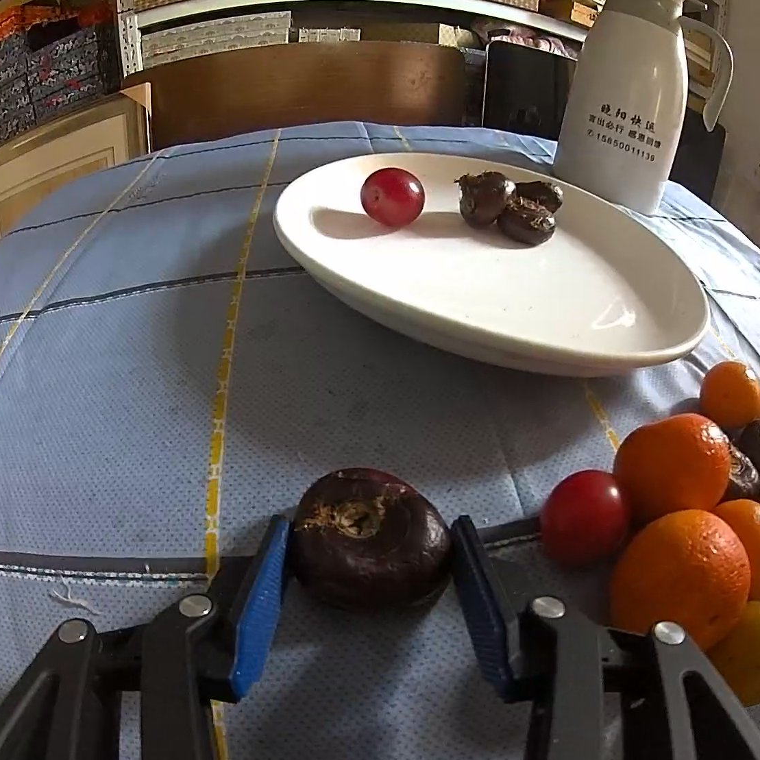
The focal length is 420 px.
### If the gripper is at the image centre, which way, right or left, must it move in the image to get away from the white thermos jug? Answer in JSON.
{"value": "left"}

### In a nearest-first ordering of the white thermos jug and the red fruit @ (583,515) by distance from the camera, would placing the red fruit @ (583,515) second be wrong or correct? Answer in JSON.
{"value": "wrong"}

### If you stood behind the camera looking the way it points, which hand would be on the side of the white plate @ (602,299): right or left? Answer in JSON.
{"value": "right"}

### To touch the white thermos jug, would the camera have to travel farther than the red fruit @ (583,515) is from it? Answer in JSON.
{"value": "yes"}

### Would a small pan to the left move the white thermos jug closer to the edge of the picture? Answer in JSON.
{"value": "yes"}

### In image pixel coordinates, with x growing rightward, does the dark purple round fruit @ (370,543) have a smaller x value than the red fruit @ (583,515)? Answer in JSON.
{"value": "yes"}

